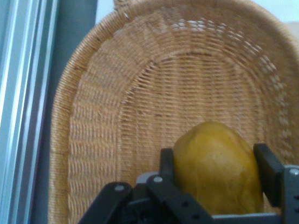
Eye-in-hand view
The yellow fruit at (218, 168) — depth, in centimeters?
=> It's roughly 15.6 centimeters from the lens.
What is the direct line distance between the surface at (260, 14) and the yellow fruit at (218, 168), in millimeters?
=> Around 208 millimeters, point to point.
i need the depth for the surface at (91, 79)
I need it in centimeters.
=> The camera is 36.8 centimeters from the surface at (91, 79).
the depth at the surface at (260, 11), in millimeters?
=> Roughly 309 millimeters from the viewpoint.
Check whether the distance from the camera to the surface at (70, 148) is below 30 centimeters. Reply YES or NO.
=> NO
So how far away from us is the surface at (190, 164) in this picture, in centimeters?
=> Depth: 16.1 centimeters.
